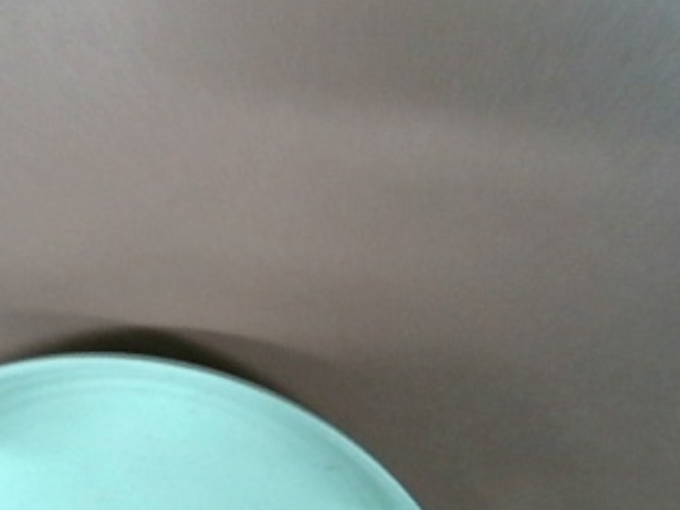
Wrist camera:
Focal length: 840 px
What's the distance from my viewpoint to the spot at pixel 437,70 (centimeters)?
20.8 centimeters.

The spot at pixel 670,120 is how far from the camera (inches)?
8.5 inches.

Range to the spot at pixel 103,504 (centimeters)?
About 23.3 centimeters.

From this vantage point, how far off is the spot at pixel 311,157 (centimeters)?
About 21.3 centimeters from the camera.

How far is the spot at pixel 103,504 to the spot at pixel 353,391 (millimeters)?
It comes to 79 millimeters.

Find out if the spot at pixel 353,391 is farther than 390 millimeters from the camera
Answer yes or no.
No.

